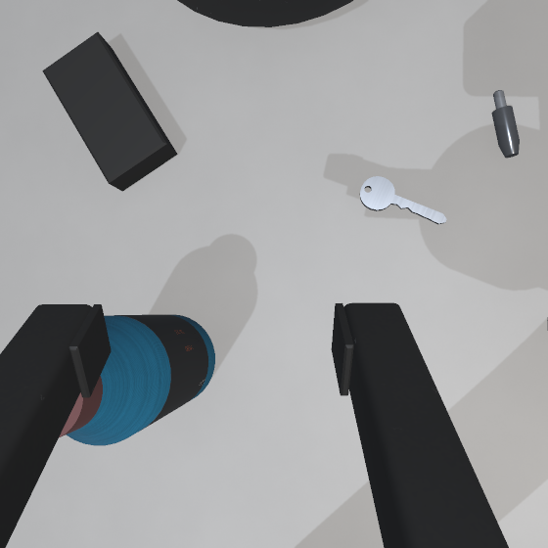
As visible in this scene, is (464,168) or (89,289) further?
(89,289)

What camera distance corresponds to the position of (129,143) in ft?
0.894

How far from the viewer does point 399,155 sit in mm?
272

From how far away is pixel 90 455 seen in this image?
11.13 inches

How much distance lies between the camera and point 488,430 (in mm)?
254

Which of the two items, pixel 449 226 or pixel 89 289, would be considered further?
pixel 89 289

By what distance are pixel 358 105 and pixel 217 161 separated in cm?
9.0

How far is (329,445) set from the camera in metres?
0.264

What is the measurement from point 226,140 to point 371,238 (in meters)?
0.106

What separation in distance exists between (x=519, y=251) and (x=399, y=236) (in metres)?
0.065

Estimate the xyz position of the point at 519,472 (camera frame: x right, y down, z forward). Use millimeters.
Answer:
(130, 105, 250)

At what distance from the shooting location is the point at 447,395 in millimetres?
258

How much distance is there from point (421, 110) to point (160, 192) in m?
0.162

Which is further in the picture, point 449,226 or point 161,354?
point 449,226

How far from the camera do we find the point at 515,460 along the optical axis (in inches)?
9.87

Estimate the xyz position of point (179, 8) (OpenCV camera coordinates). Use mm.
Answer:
(-60, -169, 298)

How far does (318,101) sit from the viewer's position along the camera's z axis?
281 millimetres

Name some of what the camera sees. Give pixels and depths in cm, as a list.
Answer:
- bottle [143,377]: 18.5 cm
- plug [505,125]: 25.5 cm
- key [388,198]: 26.7 cm
- block [109,113]: 27.6 cm
